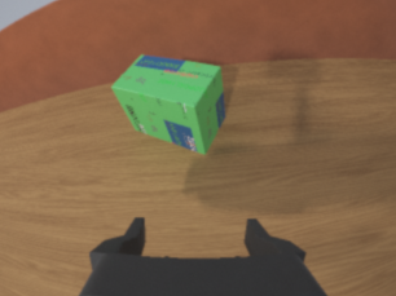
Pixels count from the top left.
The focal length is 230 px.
- In gripper-forward terms, how far away is the box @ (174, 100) from the tips (cm)? Answer in a sentence.
- Along where the gripper points, the separation between its tips and the box is 6.9 centimetres.
- For the hand to aim right at the box, up or down according to its camera? Answer in a sentence.
- Per the wrist feed, pointing the jaws at the box needs a move up.
- Is the box right of the gripper or left of it? Answer in a sentence.
- Relative to the gripper, the box is on the left.
